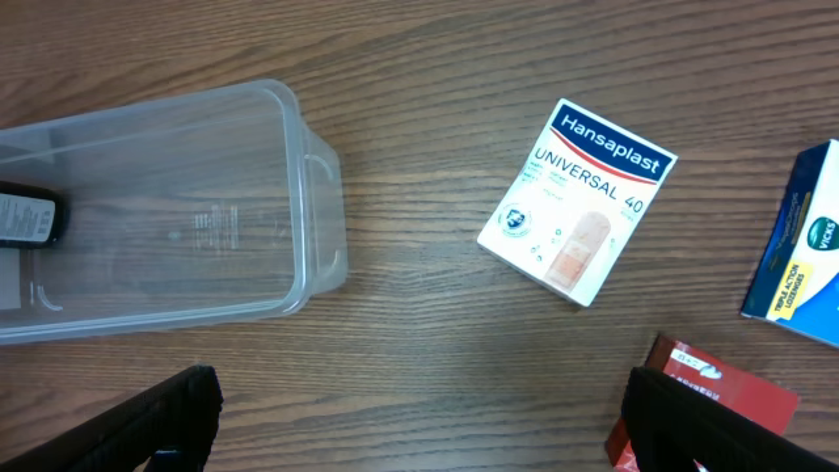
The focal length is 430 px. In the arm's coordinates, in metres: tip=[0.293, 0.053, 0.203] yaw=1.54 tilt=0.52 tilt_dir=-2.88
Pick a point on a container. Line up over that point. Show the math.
Container: pixel (193, 176)
Spot straight below the gripper: (465, 303)
Gap right in the image: about -0.227 m
Gap up in the image: about 0.101 m
Image right, in the arm's axes = (cos(yaw), sin(yaw)) = (cos(1.54), sin(1.54)) = (0.031, 1.000)
Image up, in the arm's axes = (-sin(yaw), cos(yaw)) = (-1.000, 0.031)
Move = gap right * image right + gap up * image up = -0.227 * (0.031, 1.000) + 0.101 * (-1.000, 0.031) = (-0.108, -0.224) m
New position = tip + move = (0.293, 0.053) + (-0.108, -0.224) = (0.185, -0.171) m
Length of the move = sqrt((-0.108)^2 + (-0.224)^2) = 0.249 m
Lined up before the move (within 0.02 m)? 0.249 >= 0.02, so no
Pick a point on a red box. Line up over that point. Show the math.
Red box: pixel (732, 387)
Spot straight below the gripper: (465, 303)
Gap right in the image: about 0.153 m
Gap up in the image: about -0.041 m
Image right, in the arm's axes = (cos(yaw), sin(yaw)) = (cos(1.54), sin(1.54)) = (0.031, 1.000)
Image up, in the arm's axes = (-sin(yaw), cos(yaw)) = (-1.000, 0.031)
Move = gap right * image right + gap up * image up = 0.153 * (0.031, 1.000) + (-0.041) * (-1.000, 0.031) = (0.046, 0.152) m
New position = tip + move = (0.293, 0.053) + (0.046, 0.152) = (0.339, 0.205) m
Length of the move = sqrt(0.046^2 + 0.152^2) = 0.159 m
Lined up before the move (within 0.02 m)? 0.159 >= 0.02, so no
